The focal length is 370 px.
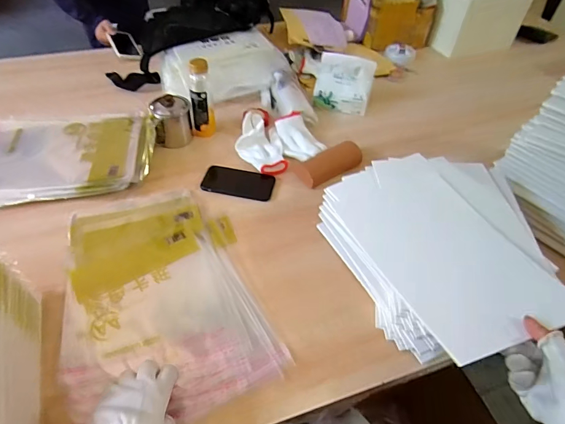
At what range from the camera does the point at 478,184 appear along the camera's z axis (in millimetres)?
646

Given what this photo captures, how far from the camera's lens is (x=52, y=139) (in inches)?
30.77

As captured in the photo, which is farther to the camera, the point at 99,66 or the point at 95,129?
the point at 99,66

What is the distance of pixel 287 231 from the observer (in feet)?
2.288

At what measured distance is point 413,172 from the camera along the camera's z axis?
67.6 cm

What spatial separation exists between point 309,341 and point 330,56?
69.5 cm

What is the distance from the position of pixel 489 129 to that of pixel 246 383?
0.757 m

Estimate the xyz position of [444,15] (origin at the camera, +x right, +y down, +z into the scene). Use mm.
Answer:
(500, -607, 1165)

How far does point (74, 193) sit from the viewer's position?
710 millimetres

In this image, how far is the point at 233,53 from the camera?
946mm

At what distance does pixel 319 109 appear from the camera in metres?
0.975

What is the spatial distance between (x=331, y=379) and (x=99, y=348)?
1.101 feet

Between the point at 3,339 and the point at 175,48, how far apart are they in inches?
31.43

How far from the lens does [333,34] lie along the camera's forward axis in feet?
3.775

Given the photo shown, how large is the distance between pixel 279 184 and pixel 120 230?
0.327 m

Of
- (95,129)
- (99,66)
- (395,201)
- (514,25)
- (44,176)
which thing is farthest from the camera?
(514,25)

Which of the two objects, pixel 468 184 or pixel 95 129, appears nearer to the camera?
pixel 468 184

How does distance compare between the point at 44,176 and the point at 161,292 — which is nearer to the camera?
the point at 161,292

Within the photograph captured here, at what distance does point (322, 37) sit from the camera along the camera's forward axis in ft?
3.674

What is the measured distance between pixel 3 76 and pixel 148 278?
0.772m

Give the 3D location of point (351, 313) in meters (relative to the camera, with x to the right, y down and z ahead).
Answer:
(0.109, 0.162, 0.594)

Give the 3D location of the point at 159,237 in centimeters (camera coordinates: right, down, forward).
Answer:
(-22.7, 4.7, 67.2)

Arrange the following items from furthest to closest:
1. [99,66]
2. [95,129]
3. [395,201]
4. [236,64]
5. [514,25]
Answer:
[514,25]
[99,66]
[236,64]
[95,129]
[395,201]
